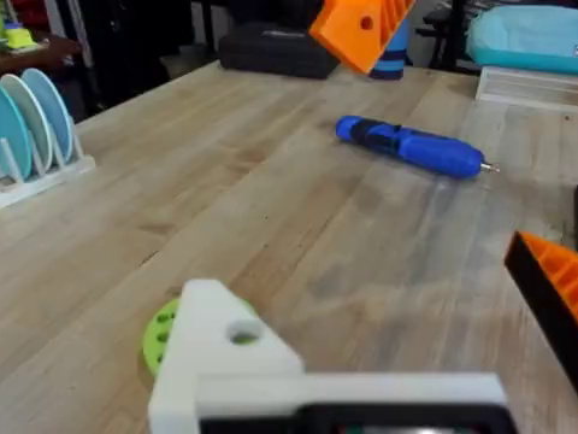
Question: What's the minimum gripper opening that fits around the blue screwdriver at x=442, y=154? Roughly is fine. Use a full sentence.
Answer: The estimated width of the blue screwdriver at x=442, y=154 is 4 cm.

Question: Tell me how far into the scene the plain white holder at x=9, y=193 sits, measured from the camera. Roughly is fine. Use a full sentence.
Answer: The picture puts the plain white holder at x=9, y=193 at a depth of 49 cm.

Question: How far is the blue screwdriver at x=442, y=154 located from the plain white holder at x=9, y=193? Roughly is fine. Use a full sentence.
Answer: In the real scene, the blue screwdriver at x=442, y=154 and the plain white holder at x=9, y=193 are separated by 51 cm, point to point.

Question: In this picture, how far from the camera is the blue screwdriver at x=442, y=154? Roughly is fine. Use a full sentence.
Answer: In camera coordinates, the blue screwdriver at x=442, y=154 has a depth of 54 cm.

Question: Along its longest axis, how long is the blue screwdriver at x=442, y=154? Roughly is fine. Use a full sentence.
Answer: The estimated length of the blue screwdriver at x=442, y=154 is 22 cm.

